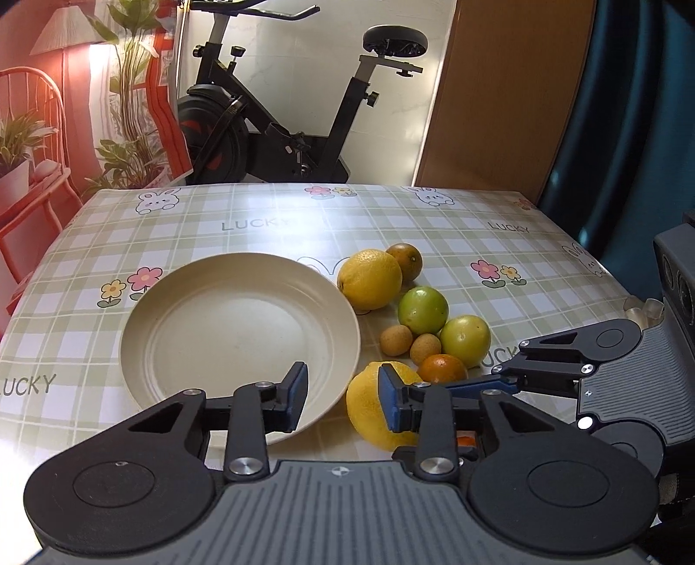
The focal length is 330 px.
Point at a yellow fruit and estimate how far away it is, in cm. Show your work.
Location: (370, 279)
Endpoints: (347, 298), (395, 259)
Span in the image = √((395 − 347)² + (298 − 259)²) = 62 px
True span ≈ 5.7 cm
Depth = focal length × true span ÷ span in the image = 330 × 5.7 ÷ 62 = 30.3 cm
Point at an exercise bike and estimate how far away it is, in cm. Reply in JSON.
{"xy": [216, 111], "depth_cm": 99.6}
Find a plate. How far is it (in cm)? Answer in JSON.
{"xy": [225, 322], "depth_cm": 27.0}
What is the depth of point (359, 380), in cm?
20.3
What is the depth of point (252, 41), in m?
1.035
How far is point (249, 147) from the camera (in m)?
1.123
